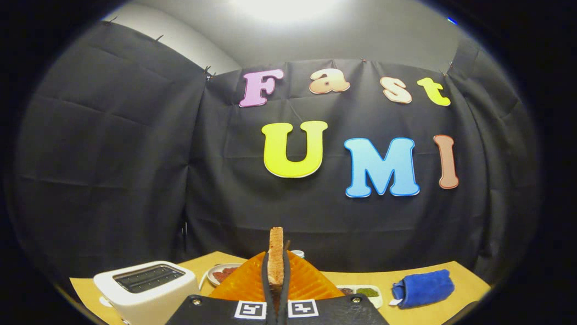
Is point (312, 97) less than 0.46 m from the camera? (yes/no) No.
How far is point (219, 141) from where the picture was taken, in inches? 33.6 in.
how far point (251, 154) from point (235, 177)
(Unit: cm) 14.3 cm.
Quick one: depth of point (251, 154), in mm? 799 mm.
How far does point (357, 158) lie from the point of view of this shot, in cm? 68.9 cm.
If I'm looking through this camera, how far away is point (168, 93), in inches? 27.4 in.
